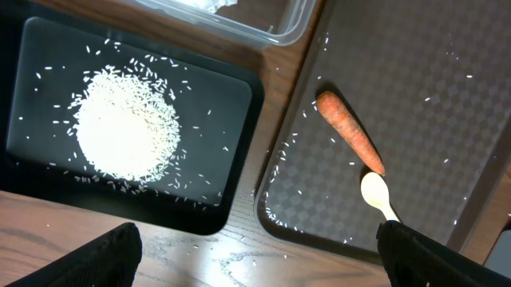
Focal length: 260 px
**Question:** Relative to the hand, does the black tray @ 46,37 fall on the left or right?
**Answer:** It's left for the black tray @ 46,37.

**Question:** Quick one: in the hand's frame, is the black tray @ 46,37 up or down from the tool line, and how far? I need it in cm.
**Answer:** The gripper's vertical error to the black tray @ 46,37, expressed in its own frame, is 5.4 cm up.

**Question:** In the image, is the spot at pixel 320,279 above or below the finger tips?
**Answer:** The spot at pixel 320,279 appears below the finger tips in the image.

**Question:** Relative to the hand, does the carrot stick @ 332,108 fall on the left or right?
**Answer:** It's right for the carrot stick @ 332,108.

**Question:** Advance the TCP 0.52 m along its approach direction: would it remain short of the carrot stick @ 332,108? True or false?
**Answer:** False.

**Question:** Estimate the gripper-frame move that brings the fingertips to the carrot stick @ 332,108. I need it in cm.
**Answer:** It's 8.5 cm right, 2.1 cm down and 21.1 cm forward in the gripper's frame.

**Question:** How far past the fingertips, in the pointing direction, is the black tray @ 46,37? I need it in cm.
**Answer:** 22.1 cm along the approach axis.

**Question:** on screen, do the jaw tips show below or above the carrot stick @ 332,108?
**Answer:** In the image, the jaw tips are below the carrot stick @ 332,108.

